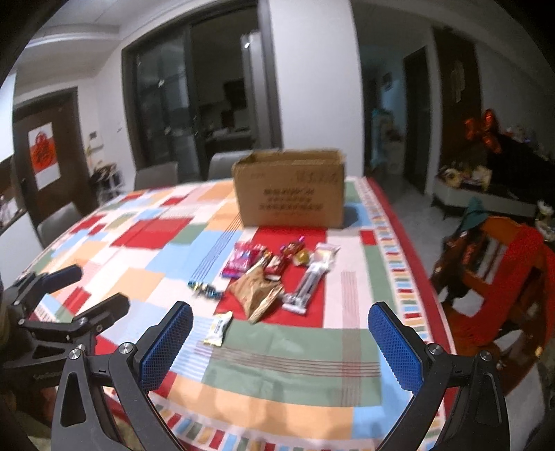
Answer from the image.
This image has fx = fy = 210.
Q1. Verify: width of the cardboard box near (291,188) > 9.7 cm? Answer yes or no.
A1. yes

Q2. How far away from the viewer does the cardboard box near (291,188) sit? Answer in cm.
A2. 42.8 cm

